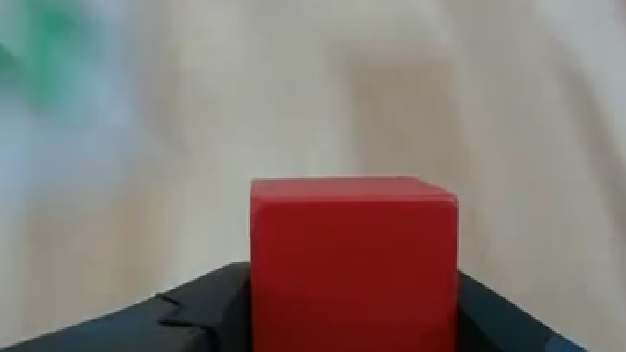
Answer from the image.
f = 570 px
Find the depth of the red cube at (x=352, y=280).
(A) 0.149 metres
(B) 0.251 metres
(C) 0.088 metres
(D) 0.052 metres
(C) 0.088 metres
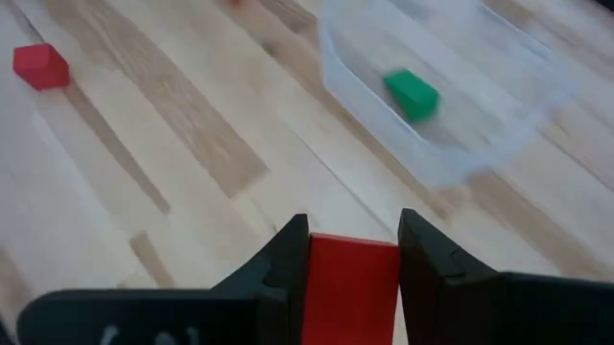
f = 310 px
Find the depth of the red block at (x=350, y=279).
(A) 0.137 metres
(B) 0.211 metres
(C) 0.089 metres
(C) 0.089 metres
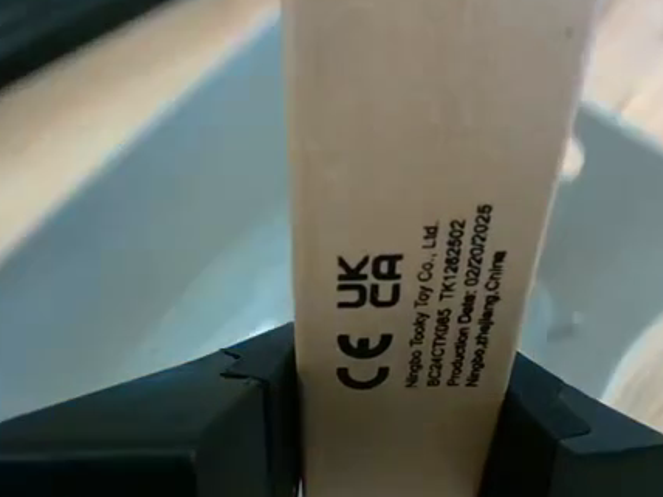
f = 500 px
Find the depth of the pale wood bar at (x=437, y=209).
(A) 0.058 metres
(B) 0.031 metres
(A) 0.058 metres
